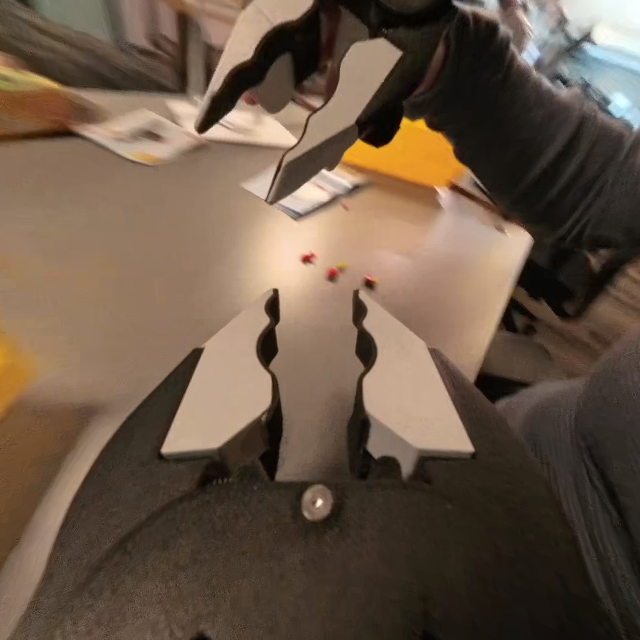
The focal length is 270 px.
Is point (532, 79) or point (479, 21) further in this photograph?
point (532, 79)

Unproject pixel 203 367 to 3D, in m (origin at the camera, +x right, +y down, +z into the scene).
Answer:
(-0.037, 0.015, 0.085)

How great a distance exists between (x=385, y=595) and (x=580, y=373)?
1980 mm

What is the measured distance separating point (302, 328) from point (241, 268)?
3.89 inches

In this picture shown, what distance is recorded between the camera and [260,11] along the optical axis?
144 mm

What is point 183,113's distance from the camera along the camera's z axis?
507 mm

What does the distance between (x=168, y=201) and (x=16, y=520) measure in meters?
0.315

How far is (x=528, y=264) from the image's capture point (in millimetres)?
1115

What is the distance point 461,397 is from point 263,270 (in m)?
0.254

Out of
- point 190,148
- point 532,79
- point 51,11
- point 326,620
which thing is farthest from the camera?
point 51,11

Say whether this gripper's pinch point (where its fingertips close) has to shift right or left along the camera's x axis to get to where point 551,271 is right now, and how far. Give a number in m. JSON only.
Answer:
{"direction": "right", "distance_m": 0.922}

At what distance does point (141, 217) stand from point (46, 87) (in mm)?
218

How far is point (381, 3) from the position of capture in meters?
0.136

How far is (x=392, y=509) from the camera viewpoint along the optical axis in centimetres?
4.9

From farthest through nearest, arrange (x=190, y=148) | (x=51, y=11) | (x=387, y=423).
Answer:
(x=51, y=11)
(x=190, y=148)
(x=387, y=423)

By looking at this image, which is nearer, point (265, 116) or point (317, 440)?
point (317, 440)

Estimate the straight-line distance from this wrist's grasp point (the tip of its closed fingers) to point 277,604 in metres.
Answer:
0.127

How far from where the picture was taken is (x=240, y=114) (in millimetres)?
586

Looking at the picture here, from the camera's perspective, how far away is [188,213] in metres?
0.324

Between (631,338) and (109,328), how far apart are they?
15.28 inches

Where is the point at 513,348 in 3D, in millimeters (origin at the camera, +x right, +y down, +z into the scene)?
(316, 46, 439)

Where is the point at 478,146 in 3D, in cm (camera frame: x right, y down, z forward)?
(15.4, -16.9, 26.2)

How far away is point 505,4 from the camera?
213.3 cm

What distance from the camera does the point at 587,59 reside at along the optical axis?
401.8 centimetres

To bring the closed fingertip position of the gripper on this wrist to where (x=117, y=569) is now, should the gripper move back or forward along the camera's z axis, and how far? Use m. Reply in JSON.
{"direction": "back", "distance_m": 0.110}

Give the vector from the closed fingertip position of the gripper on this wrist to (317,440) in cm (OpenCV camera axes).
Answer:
(-0.2, 10.3, 4.3)

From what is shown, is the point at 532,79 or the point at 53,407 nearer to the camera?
the point at 53,407
